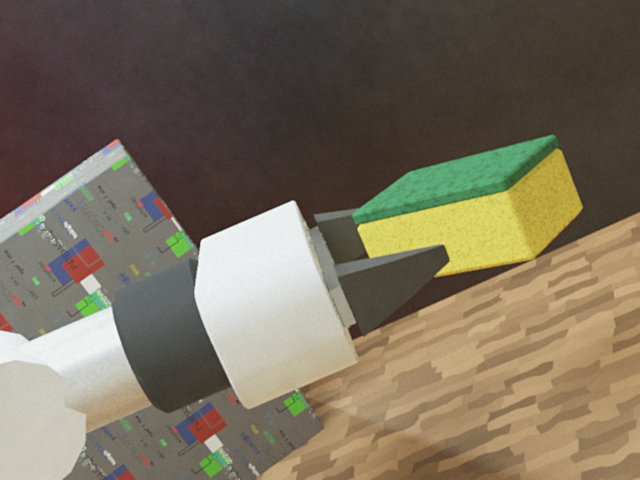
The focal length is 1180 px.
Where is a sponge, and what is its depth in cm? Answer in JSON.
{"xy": [476, 207], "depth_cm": 51.4}
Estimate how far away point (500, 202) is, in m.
0.506
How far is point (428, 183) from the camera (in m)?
0.552
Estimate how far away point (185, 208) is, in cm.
103.8
